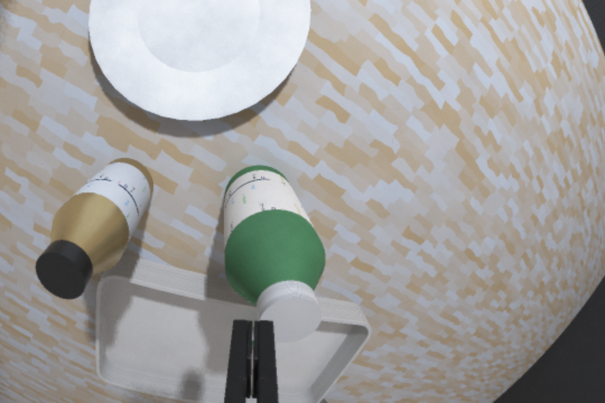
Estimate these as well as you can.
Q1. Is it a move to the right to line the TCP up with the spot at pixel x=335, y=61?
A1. Yes.

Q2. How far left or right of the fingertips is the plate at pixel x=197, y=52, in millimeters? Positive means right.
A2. -45

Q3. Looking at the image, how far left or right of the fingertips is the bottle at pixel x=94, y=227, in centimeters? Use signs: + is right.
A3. -8.9

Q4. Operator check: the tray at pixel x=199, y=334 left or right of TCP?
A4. left

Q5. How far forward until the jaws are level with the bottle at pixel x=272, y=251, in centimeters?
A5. 4.7

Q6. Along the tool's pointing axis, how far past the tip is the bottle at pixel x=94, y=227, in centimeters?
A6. 5.0

